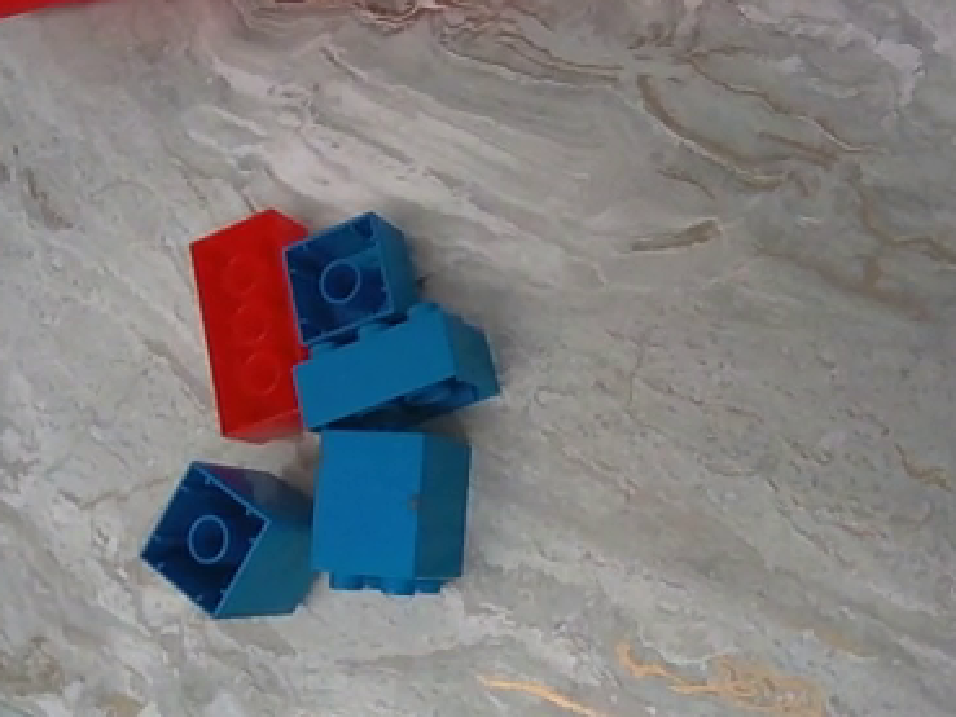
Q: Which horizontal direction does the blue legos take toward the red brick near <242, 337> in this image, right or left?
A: Left.
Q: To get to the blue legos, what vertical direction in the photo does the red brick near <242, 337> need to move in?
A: Down.
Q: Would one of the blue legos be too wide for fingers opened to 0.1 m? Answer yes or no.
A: No.
